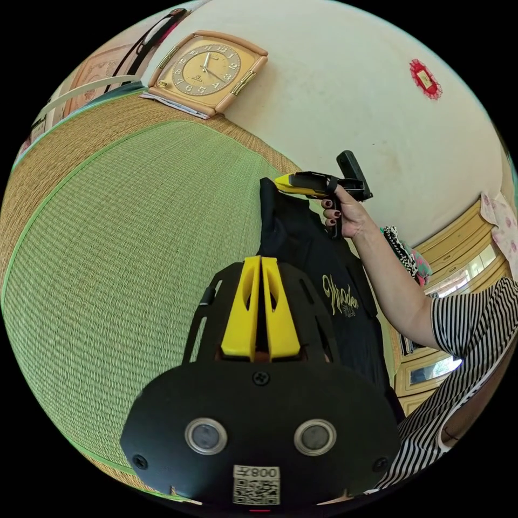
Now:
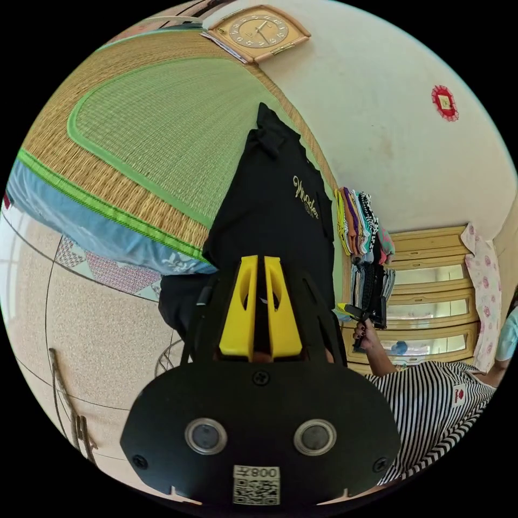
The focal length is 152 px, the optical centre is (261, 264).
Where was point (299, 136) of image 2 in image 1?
[307, 202]
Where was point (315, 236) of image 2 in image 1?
[362, 336]
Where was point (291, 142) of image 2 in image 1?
[302, 218]
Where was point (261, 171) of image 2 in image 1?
hidden
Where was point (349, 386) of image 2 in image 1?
on the gripper
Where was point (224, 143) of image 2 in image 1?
hidden
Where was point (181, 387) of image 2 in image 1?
on the gripper
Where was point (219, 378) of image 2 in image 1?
on the gripper
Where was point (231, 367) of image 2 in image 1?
on the gripper
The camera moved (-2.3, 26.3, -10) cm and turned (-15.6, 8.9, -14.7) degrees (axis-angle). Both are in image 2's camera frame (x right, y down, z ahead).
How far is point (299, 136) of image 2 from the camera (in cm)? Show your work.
Match in image 1: (307, 202)
Lens distortion: too large to triangulate
Estimated depth ≈ 49.3 cm
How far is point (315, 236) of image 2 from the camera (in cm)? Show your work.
Match in image 1: (362, 336)
Lens distortion: too large to triangulate
Estimated depth ≈ 54.4 cm
